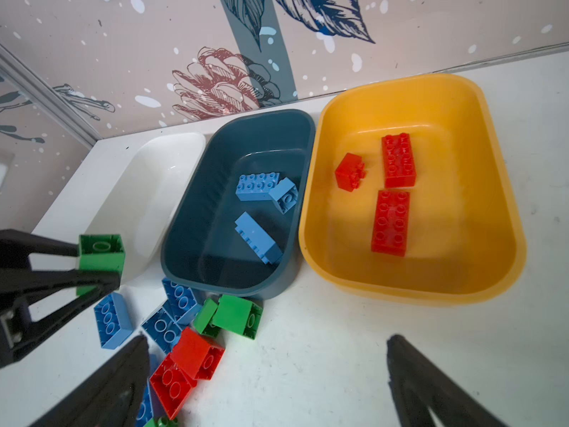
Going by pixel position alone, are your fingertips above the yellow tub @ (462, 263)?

No.

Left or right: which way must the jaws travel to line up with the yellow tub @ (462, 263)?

Right.

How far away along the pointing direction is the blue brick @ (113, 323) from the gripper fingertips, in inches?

~6.1 in.

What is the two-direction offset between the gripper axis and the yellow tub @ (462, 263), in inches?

Right 7.3 in; down 2.2 in.

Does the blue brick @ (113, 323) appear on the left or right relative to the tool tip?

Left.

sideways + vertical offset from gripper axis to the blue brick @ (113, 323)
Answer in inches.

Left 7.8 in; down 6.9 in.

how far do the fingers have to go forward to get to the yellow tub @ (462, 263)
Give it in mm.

~116 mm.

